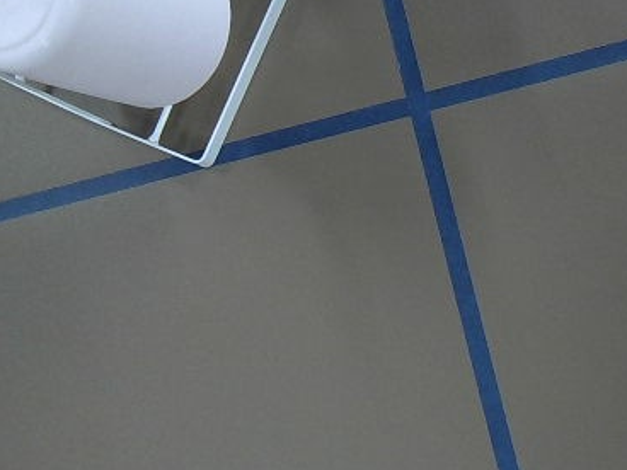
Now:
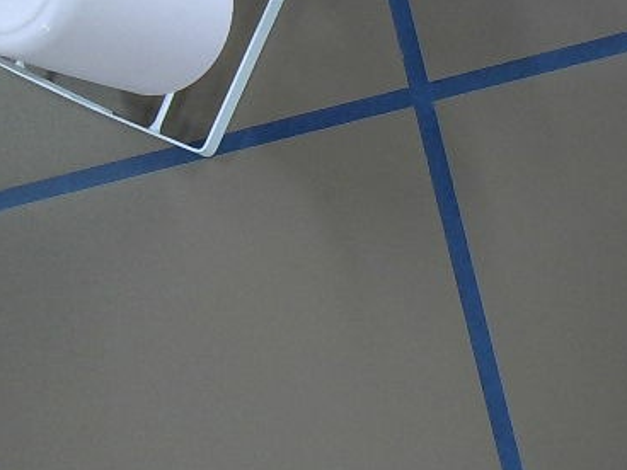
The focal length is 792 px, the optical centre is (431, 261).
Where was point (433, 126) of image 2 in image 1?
[430, 136]
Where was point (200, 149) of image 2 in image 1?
[198, 159]
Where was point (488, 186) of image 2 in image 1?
[485, 195]
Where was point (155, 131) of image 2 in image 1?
[154, 142]
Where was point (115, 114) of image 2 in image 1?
[113, 126]
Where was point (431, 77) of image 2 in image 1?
[428, 87]
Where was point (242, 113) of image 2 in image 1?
[241, 123]
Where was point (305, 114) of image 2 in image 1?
[303, 125]
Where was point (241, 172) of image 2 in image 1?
[239, 183]
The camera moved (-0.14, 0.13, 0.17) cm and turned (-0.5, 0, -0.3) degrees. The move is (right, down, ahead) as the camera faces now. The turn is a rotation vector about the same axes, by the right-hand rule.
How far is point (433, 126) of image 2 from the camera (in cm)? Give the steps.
In image 1: (430, 136)
Lens distortion: small
Without the rotation = (430, 136) rotated by (0.5, 0, 0.3) degrees = (431, 129)
Disparity in y = 129 - 126 = 3 px, too small to triangulate
Depth ~ 39.6 cm
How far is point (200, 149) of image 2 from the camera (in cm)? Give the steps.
In image 1: (198, 159)
Lens distortion: small
Without the rotation = (198, 159) rotated by (0.5, 0, 0.3) degrees = (198, 151)
Disparity in x = 198 - 200 = -2 px, too small to triangulate
Depth ~ 39.0 cm
